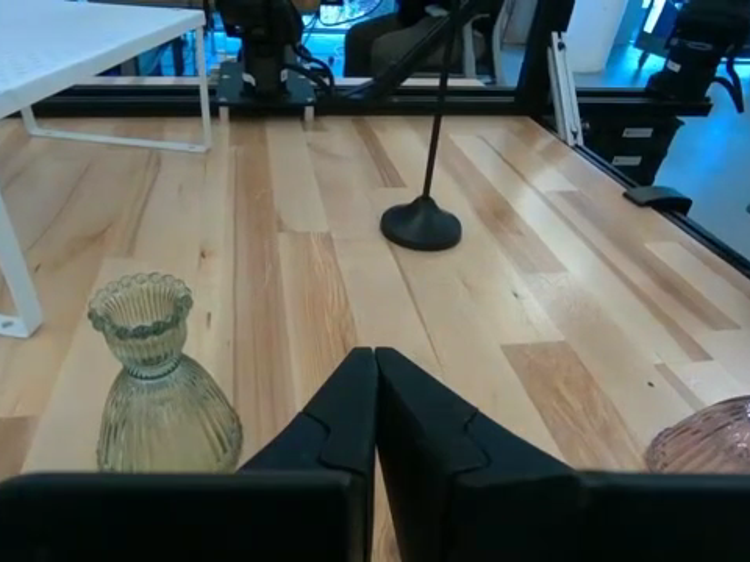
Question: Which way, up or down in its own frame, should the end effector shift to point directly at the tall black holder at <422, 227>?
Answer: down

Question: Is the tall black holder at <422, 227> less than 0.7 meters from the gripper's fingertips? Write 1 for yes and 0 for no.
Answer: 1

